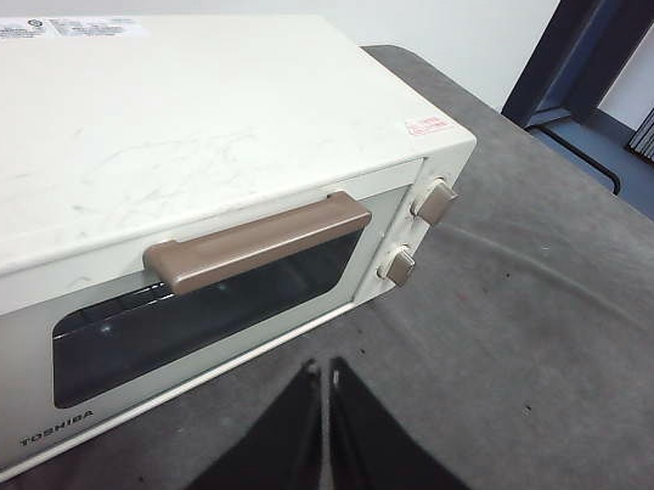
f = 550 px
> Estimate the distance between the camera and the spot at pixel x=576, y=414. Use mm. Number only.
536
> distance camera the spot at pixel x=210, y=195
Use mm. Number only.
283
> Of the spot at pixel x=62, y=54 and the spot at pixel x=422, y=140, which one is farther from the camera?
spot at pixel x=422, y=140
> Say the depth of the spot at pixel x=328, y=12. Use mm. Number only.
947
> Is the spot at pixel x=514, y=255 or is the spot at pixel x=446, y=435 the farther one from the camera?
spot at pixel x=514, y=255
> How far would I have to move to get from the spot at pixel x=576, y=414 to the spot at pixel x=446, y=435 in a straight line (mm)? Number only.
153
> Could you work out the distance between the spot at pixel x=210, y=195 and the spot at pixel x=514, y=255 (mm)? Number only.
520
